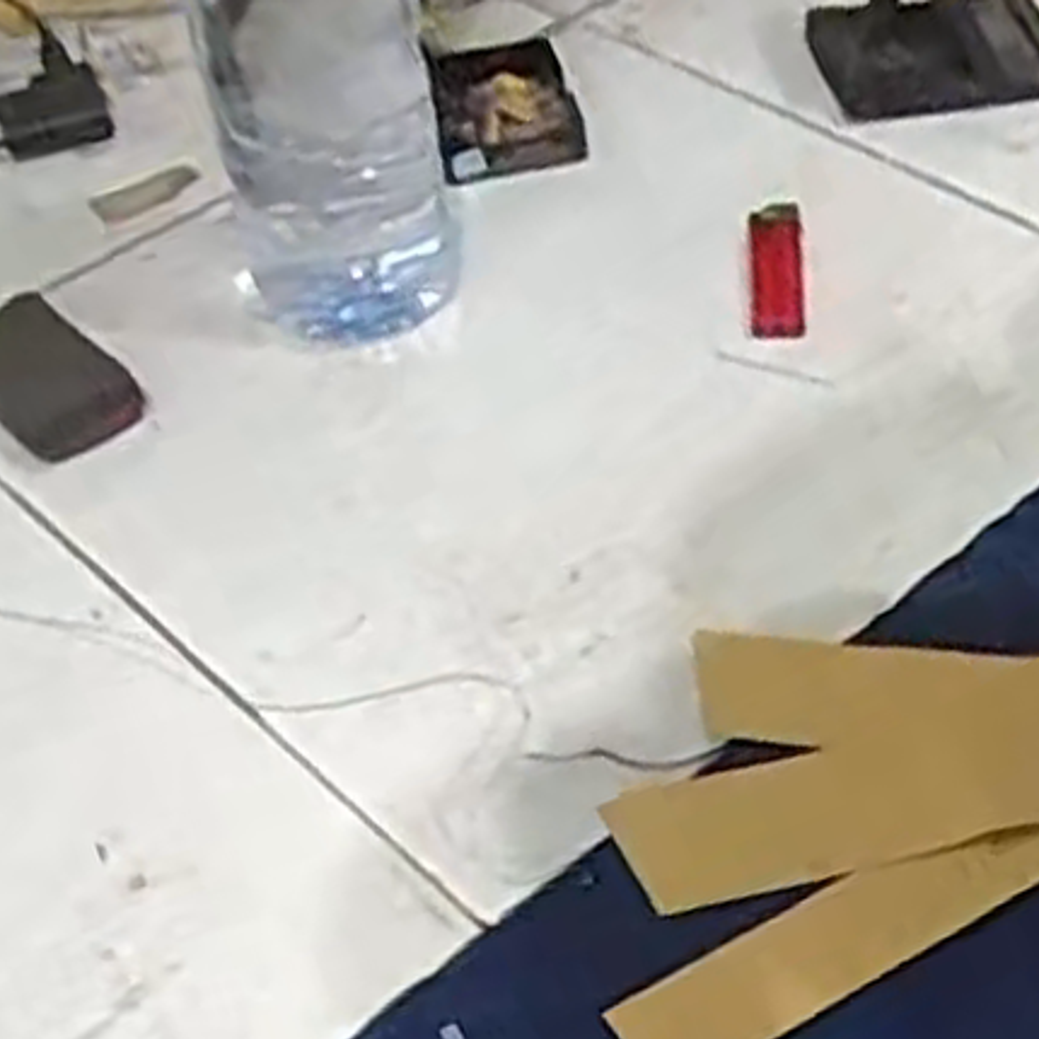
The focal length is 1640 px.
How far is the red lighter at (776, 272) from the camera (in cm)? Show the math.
Opposite edges: (774, 203), (778, 340)
Real size: about 5.7 cm
Size in pixels = sqrt((778 - 774)^2 + (340 - 203)^2) = 137 px
Depth = focal length * real size / size in pixels = 1640 * 5.7 / 137 = 68.2 cm
